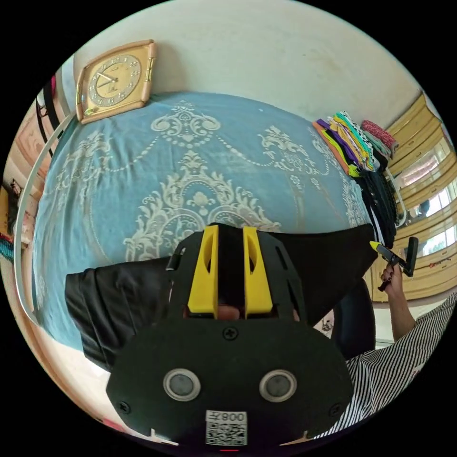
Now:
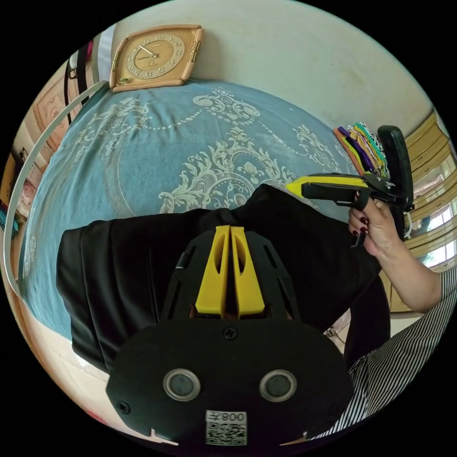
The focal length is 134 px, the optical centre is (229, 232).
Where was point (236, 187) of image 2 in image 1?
[185, 224]
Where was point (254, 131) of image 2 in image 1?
[210, 151]
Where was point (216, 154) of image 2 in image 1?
[167, 190]
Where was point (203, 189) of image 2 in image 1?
[156, 231]
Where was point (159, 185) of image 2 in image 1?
[122, 232]
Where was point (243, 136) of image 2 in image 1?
[196, 161]
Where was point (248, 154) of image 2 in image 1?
[199, 182]
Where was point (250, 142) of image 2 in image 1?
[203, 166]
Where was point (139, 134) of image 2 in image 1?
[103, 179]
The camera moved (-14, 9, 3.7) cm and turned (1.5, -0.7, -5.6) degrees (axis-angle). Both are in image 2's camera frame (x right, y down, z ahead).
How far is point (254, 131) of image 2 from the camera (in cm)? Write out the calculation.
Match in image 1: (210, 151)
Lens distortion: too large to triangulate
Estimated depth ≈ 44.4 cm
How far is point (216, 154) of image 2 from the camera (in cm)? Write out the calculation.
Match in image 1: (167, 190)
Lens distortion: too large to triangulate
Estimated depth ≈ 35.6 cm
